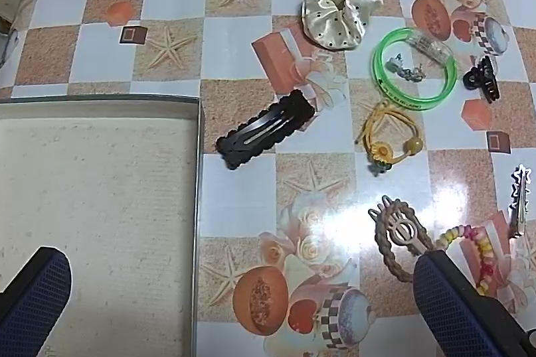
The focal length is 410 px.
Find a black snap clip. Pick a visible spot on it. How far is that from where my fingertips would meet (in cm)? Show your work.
Where the fingertips would meet: at (239, 240), depth ≈ 13.1 cm
Black snap clip: at (266, 129), depth ≈ 32.8 cm
Ahead = object depth - fingertip depth = 32.8 - 13.1 = 19.7 cm
Right of the fingertips ≈ 2.1 cm
Down from the fingertips ≈ -3.8 cm
Distance = √(ahead² + right² + down²) = √(19.7² + 2.1² + (-3.8)²) = 20.2 cm
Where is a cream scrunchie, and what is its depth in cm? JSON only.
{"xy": [339, 0], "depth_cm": 34.9}
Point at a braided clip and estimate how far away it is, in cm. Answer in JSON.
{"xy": [398, 238], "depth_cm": 29.4}
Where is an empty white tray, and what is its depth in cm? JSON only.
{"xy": [89, 251], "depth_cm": 30.1}
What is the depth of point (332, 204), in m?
0.31
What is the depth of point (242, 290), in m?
0.29
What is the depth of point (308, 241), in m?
0.30
